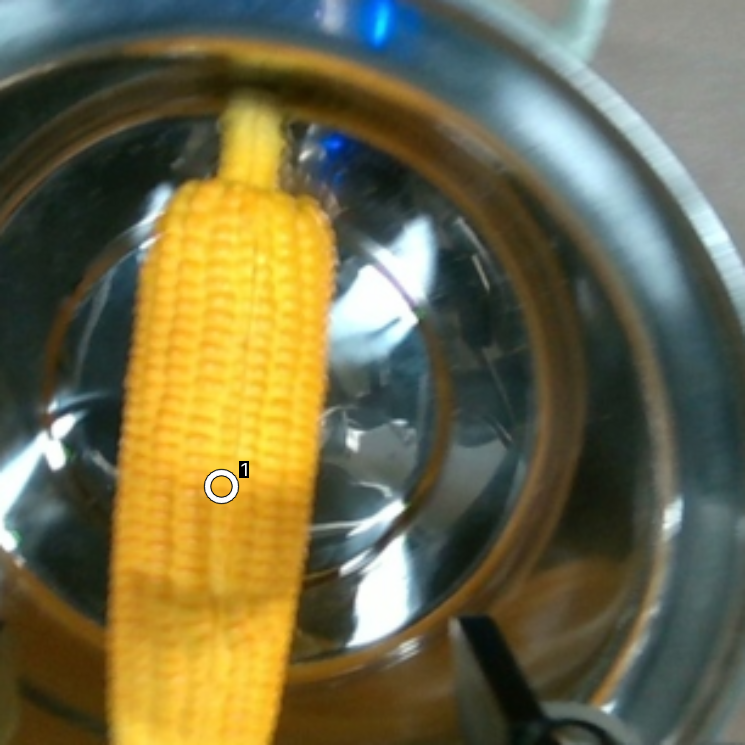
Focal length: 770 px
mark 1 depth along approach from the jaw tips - 1 inch
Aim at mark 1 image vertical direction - Up
